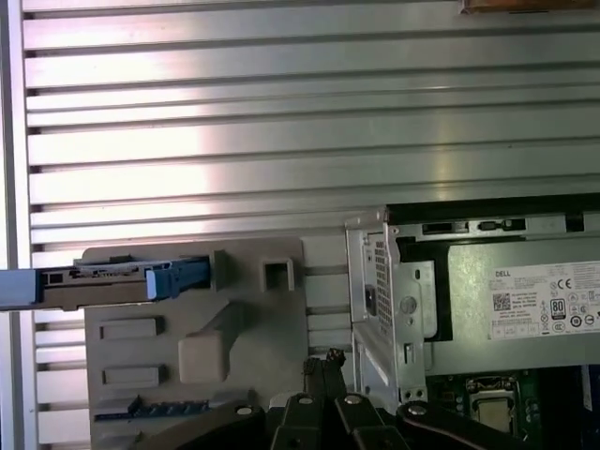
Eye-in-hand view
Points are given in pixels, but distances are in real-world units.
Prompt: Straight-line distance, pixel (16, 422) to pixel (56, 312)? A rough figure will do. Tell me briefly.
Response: Straight line: 4 inches.

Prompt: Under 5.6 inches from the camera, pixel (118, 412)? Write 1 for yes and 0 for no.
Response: 0

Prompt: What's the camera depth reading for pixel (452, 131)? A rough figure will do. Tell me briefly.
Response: Estimated at 15 inches.

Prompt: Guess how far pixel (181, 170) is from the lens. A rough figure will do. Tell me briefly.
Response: 15 inches.

